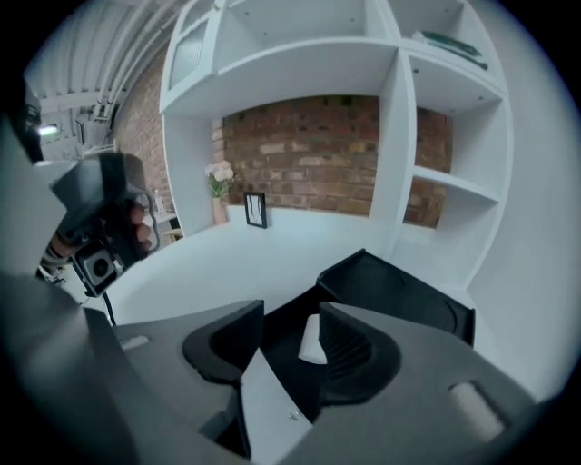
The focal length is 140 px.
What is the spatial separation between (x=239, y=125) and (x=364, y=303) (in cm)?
81.0

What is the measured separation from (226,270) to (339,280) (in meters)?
0.297

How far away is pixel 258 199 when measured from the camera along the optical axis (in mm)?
547

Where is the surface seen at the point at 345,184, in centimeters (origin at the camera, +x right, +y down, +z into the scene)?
(22.0, -19.3, 51.8)

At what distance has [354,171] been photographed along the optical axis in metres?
0.484

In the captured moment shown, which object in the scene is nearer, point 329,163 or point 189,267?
point 189,267

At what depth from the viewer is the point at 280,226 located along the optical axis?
59.8cm

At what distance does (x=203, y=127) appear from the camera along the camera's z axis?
464 mm

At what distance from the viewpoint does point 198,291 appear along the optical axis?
276 millimetres

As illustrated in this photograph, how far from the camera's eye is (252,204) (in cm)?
57.5

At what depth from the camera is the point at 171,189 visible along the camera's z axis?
1.398 feet

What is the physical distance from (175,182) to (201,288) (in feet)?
1.436

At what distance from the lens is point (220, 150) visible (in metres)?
0.637

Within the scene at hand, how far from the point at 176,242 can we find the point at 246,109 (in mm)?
684

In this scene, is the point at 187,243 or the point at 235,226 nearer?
the point at 187,243

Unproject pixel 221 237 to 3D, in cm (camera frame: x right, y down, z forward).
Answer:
(-28.2, 2.1, 52.4)

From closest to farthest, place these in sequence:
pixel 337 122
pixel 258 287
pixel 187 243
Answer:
pixel 258 287, pixel 337 122, pixel 187 243

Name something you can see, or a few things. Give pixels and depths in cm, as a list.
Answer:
- box [399,290]: 17.1 cm
